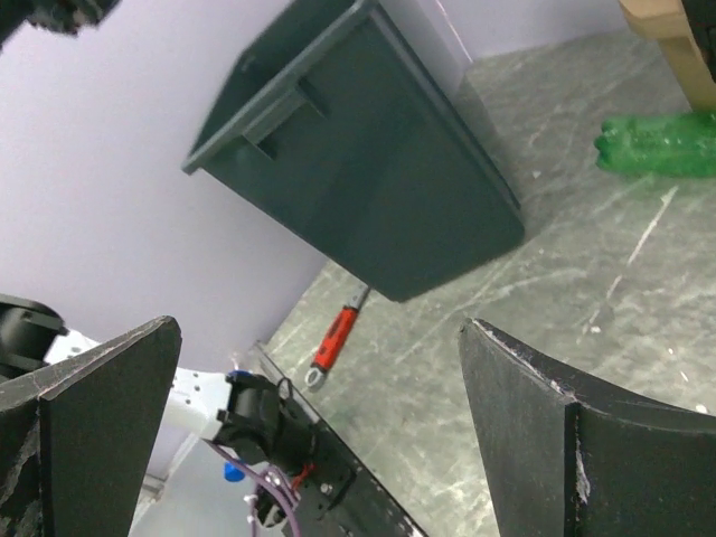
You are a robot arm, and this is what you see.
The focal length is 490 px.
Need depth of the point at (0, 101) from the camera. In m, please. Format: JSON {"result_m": 0.62}
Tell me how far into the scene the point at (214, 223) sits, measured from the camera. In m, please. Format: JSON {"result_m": 0.80}
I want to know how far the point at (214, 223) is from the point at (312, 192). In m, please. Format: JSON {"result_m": 0.33}
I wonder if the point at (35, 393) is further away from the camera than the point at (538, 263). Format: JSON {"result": false}
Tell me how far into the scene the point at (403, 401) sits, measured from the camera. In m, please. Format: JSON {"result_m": 0.59}
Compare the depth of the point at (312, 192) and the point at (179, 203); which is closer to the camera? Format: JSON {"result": "point at (312, 192)"}
